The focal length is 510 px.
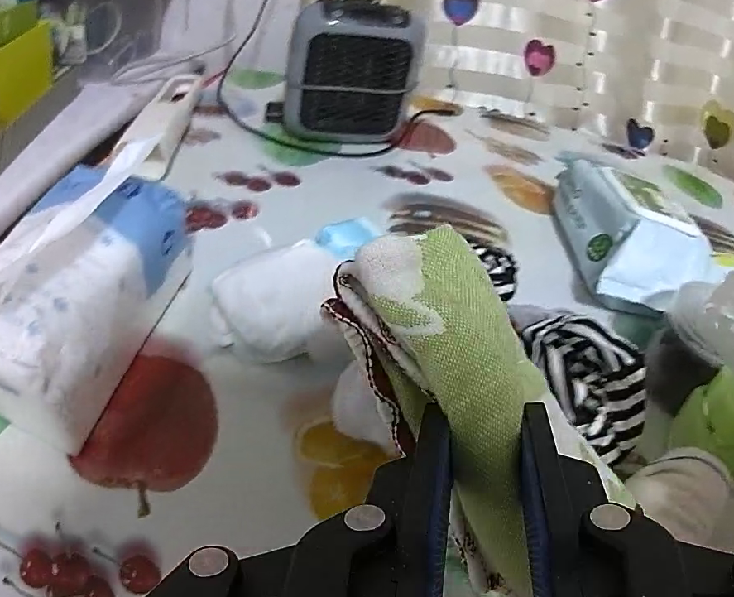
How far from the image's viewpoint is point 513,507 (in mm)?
104

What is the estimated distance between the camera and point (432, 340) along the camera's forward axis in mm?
112

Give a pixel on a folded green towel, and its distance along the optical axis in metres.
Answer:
(461, 321), 0.114 metres

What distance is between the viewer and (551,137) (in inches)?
22.72

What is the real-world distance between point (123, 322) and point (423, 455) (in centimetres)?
18.6

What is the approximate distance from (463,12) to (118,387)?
552 millimetres

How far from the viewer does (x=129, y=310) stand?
0.234 m

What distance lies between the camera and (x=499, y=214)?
0.409 m

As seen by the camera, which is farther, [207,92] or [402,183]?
[207,92]

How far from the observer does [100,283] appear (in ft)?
0.692

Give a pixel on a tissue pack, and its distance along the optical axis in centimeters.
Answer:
(59,305), 19.0 centimeters

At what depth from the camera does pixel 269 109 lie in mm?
487

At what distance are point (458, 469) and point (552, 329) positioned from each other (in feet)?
0.505

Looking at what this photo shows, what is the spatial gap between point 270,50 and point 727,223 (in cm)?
64.3

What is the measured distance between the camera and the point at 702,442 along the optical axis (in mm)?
207

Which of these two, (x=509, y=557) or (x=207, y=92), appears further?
(x=207, y=92)

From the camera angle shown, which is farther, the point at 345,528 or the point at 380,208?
the point at 380,208

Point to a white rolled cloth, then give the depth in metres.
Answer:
[271, 305], 0.233 metres

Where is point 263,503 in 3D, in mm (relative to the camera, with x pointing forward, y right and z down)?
(207, -48, 87)

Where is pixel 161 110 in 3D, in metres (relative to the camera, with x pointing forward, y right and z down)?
(0.411, -0.191, -0.162)
